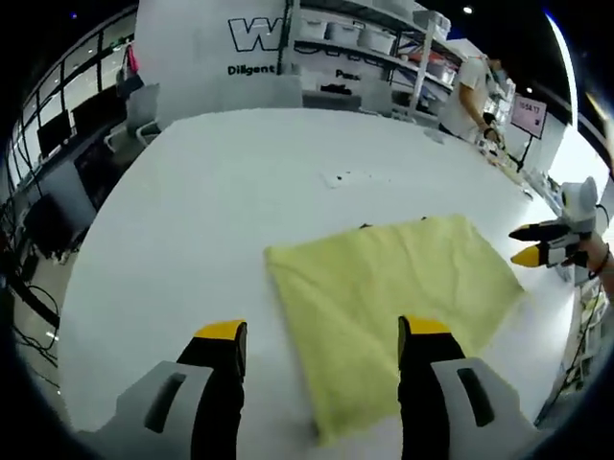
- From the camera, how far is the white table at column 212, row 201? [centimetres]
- It's roughly 27.5cm from the lens.
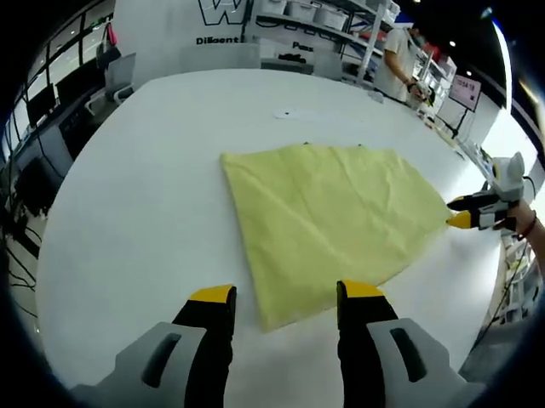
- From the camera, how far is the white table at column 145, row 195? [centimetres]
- It's roughly 17.2cm from the lens.
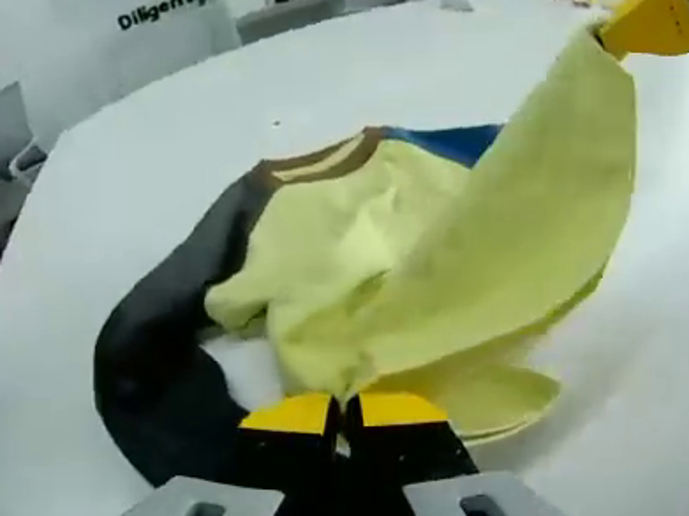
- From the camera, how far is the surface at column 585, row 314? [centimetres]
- It's roughly 21.3cm from the lens.
